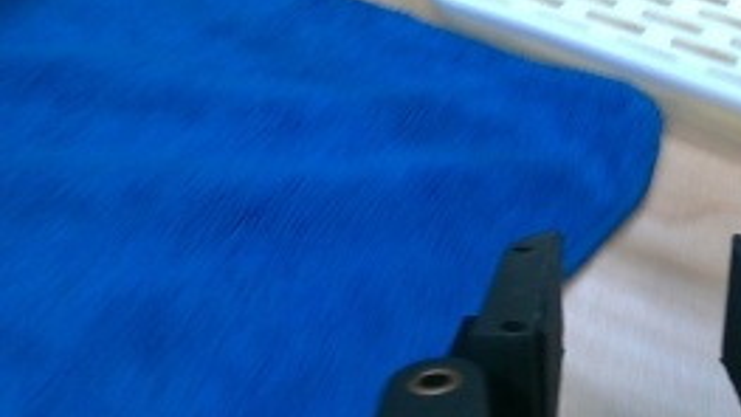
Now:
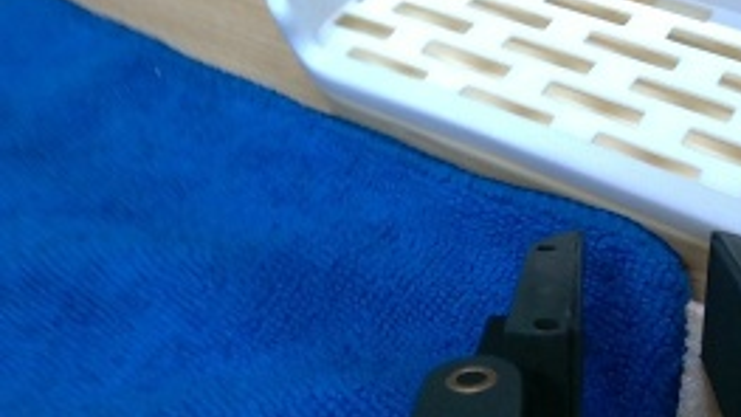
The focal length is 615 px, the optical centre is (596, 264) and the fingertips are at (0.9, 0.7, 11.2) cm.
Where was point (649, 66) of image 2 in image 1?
[653, 4]
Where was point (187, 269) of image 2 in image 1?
[355, 104]
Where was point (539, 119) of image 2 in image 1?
[579, 30]
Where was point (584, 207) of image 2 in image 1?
[602, 78]
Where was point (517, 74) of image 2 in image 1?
[568, 6]
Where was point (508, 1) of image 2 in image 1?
out of view
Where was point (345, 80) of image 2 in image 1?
[458, 1]
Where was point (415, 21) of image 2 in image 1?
out of view
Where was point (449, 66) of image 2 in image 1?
[525, 0]
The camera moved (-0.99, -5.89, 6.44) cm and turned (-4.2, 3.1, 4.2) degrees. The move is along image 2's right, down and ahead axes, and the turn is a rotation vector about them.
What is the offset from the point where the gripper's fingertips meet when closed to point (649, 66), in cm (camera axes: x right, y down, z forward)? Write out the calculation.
In image 1: (653, 4)
Lens distortion: small
Without the rotation = (653, 4) rotated by (4.2, -3.1, -4.2) degrees = (600, -53)
Parallax in y = -53 − 66 = -119 px
Pixels from centre = -53 − 264 = -317 px
Depth = (focal length × move down − pixels from centre × move ahead) / parallax = (615 × (-5.89) − (-317) × 6.44) / (-119) = (-3622.35 − (-2041.48)) / (-119) = -1580.87 / (-119) = 13.3 cm
Right of the camera = (x − centre x) × depth / focal length = (649 − 596) × 13.3 / 615 = 1.1 cm
Down from the camera = (y − centre y) × depth / focal length = (66 − 264) × 13.3 / 615 = -4.3 cm
From the fingertips = (right, down, depth) − fingertips = (1.1, -4.3, 13.3) − (0.9, 0.7, 11.2) = (0.2, -5.0, 2.1) cm
Is that point where the fingertips would close? no
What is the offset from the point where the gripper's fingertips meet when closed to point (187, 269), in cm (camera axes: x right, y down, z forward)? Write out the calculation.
In image 1: (355, 104)
Lens distortion: small
Without the rotation = (355, 104) rotated by (4.2, -3.1, -4.2) degrees = (297, 71)
Parallax in y = 71 − 269 = -198 px
Pixels from centre = 71 − 264 = -193 px
Depth = (focal length × move down − pixels from centre × move ahead) / parallax = (615 × (-5.89) − (-193) × 6.44) / (-198) = (-3622.35 − (-1242.92)) / (-198) = -2379.43 / (-198) = 12.0 cm
Right of the camera = (x − centre x) × depth / focal length = (187 − 596) × 12.0 / 615 = -8.0 cm
Down from the camera = (y − centre y) × depth / focal length = (269 − 264) × 12.0 / 615 = 0.1 cm
From the fingertips = (right, down, depth) − fingertips = (-8.0, 0.1, 12.0) − (0.9, 0.7, 11.2) = (-8.9, -0.6, 0.8) cm
Is that point where the fingertips would close? no
